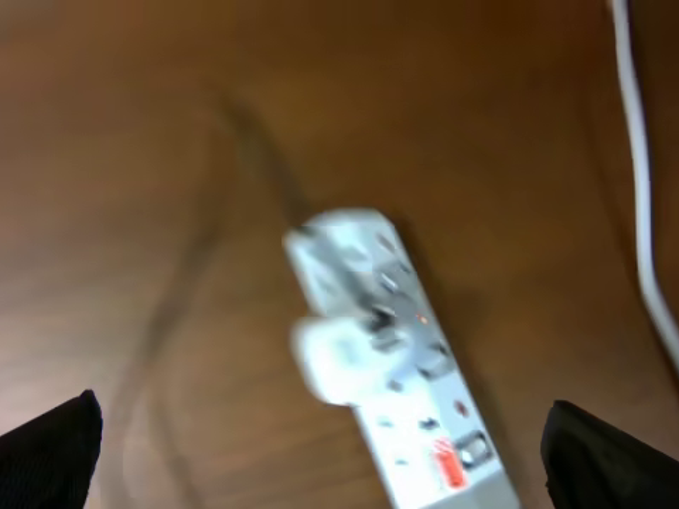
fingertips to the strip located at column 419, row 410, forward component along the gripper's pointing direction only? Answer in a sentence.
=> The gripper's remaining advance to be level with the strip is 0.132 m.
left or right for the strip
Answer in a sentence.
=> With the gripper as reference, the strip sits to the right.
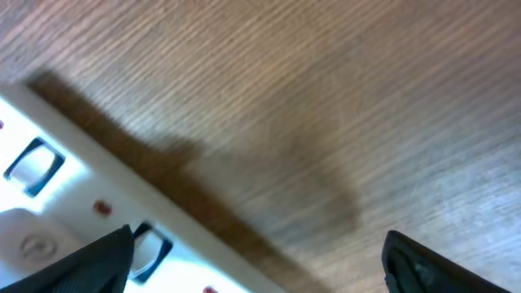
fingertips to the power strip located at column 57, row 212, forward component along the gripper's pointing direction only? Answer in a sentence.
=> The gripper's remaining advance to be level with the power strip located at column 57, row 212 is 0.015 m.
left or right for the power strip located at column 57, row 212
Answer in a sentence.
=> With the gripper as reference, the power strip located at column 57, row 212 sits to the left.
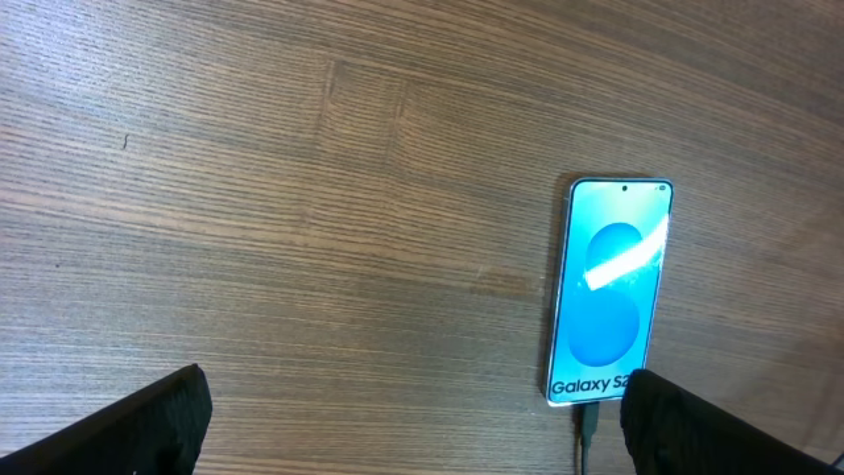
fingertips to the phone located at column 609, row 293, forward component along the gripper's pointing direction only? Answer in a sentence.
=> The gripper's remaining advance to be level with the phone located at column 609, row 293 is 0.152 m.
left or right for the phone located at column 609, row 293
Answer in a sentence.
=> With the gripper as reference, the phone located at column 609, row 293 sits to the right.
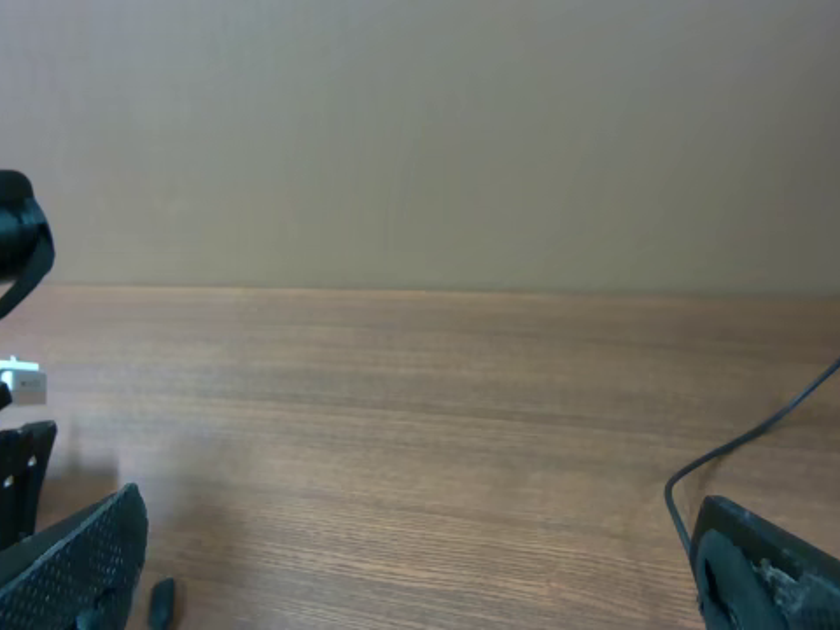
fingertips to the connector located at column 165, row 601, forward component along the gripper's pointing direction only? Answer in a sentence.
=> The gripper's remaining advance to be level with the connector located at column 165, row 601 is 0.132 m.
left or right for the connector located at column 165, row 601
Answer in a sentence.
=> With the gripper as reference, the connector located at column 165, row 601 sits to the left.
